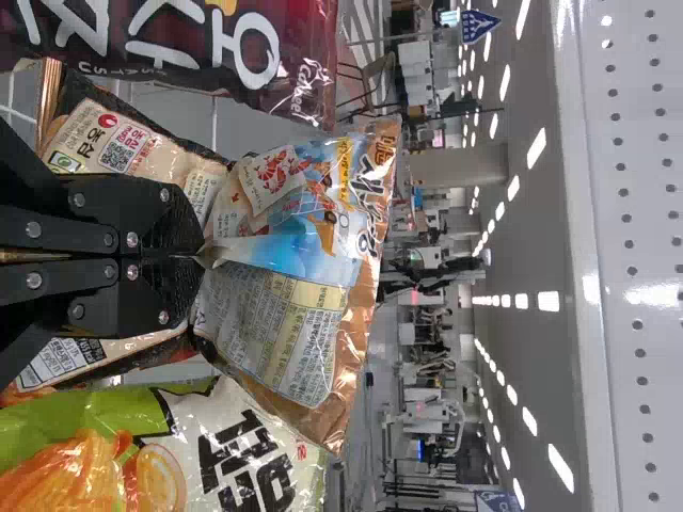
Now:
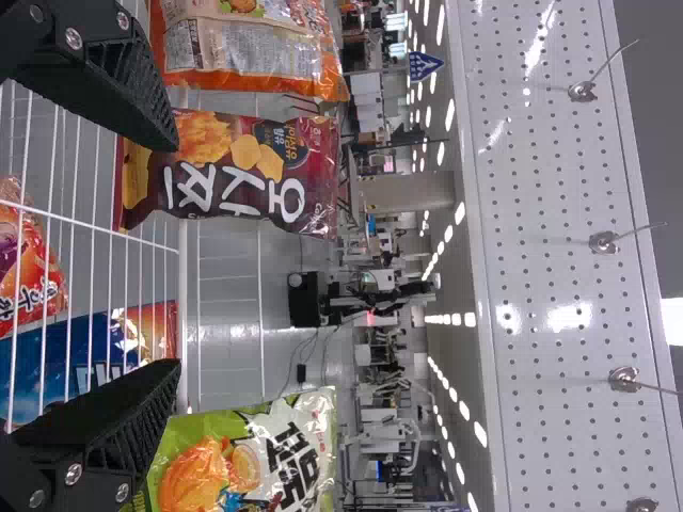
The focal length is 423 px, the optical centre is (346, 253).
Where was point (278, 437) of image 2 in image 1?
[220, 435]
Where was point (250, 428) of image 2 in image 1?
[170, 418]
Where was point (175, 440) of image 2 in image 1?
[20, 435]
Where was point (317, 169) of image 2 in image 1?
[302, 9]
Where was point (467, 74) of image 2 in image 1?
out of view
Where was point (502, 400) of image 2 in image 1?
[616, 393]
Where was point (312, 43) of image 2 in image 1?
out of view
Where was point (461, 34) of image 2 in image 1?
out of view
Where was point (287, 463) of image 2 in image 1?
[236, 478]
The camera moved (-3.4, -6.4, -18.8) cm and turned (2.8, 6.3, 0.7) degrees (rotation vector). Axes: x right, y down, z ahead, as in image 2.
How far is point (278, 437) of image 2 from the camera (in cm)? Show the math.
Same point in image 1: (220, 435)
Lens distortion: small
Without the rotation = (220, 435) rotated by (-2.8, -6.3, -0.7) degrees = (166, 470)
Disparity in x = 166 - 278 = -112 px
Pixels from centre = 166 - 346 = -180 px
Depth = (focal length * move right - pixels from centre * move ahead) / disparity = (423 * (-3.4) - (-180) * (-18.8)) / (-112) = (-1438.2 - 3384) / (-112) = -4822.2 / (-112) = 43.1 cm
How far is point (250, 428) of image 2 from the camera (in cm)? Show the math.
Same point in image 1: (170, 418)
Lens distortion: small
Without the rotation = (170, 418) rotated by (-2.8, -6.3, -0.7) degrees = (110, 455)
Disparity in x = 110 - 250 = -140 px
Pixels from centre = 110 - 346 = -236 px
Depth = (focal length * move right - pixels from centre * move ahead) / disparity = (423 * (-3.4) - (-236) * (-18.8)) / (-140) = (-1438.2 - 4436.8) / (-140) = -5875 / (-140) = 42.0 cm
